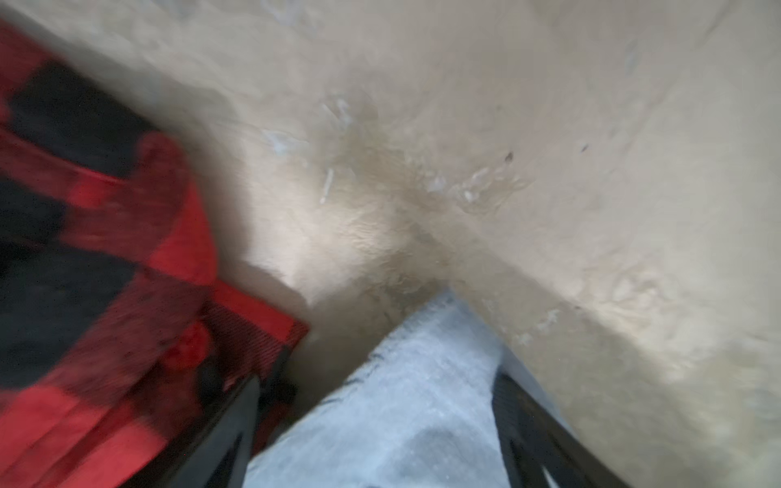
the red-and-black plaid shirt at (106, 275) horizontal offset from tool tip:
7 cm left
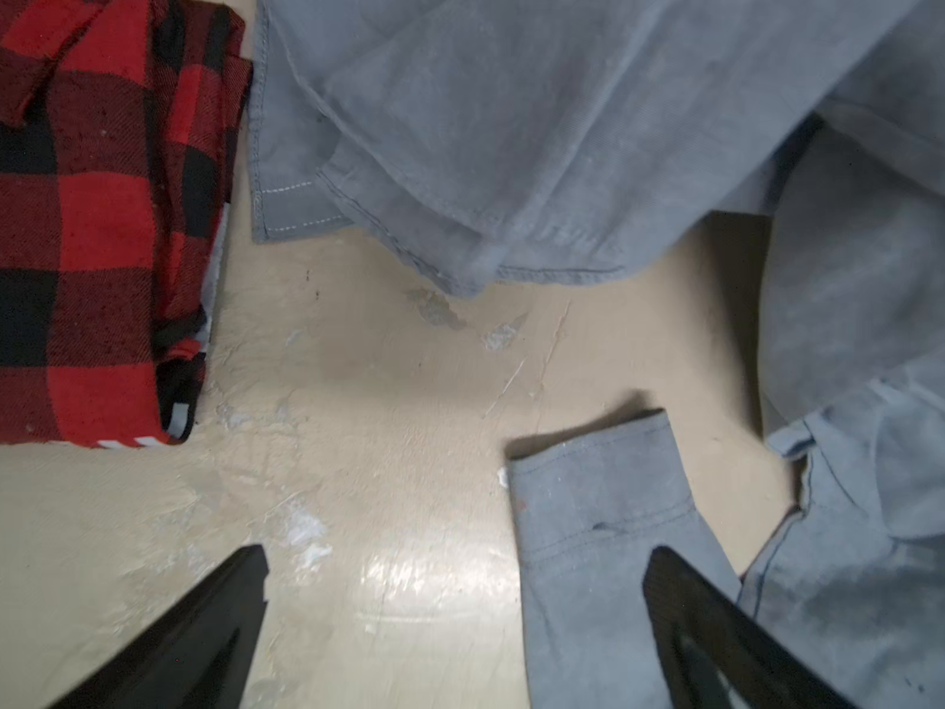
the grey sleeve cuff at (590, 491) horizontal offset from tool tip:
7 cm right
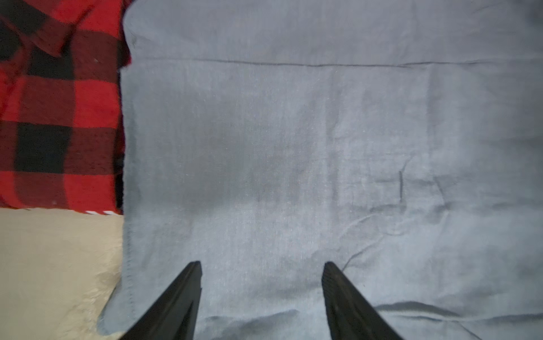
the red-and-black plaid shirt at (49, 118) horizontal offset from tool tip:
18 cm left
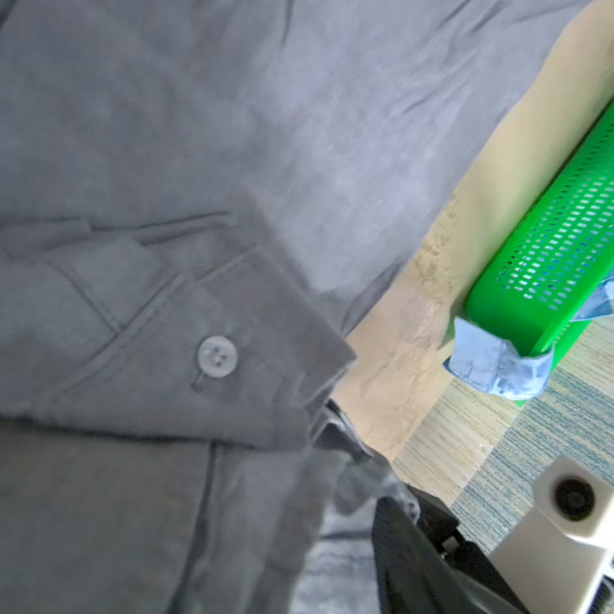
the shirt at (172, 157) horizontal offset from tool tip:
3 cm left
